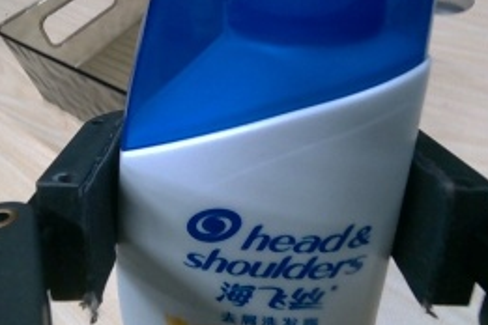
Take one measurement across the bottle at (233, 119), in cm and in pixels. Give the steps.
Physical size: about 5.1 cm
Opposite edges: (127, 107), (413, 142)
Size in the image = sqrt((413 - 127)^2 + (142 - 107)^2) = 288 px
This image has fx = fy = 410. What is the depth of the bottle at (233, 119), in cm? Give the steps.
Distance = focal length * physical size / size in the image = 410 * 5.1 / 288 = 7.3 cm
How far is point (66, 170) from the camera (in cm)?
7.1
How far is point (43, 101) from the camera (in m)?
0.368
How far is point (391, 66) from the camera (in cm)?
6.5
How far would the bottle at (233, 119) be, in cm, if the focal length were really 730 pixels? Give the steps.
Distance = focal length * physical size / size in the image = 730 * 5.1 / 288 = 12.9 cm
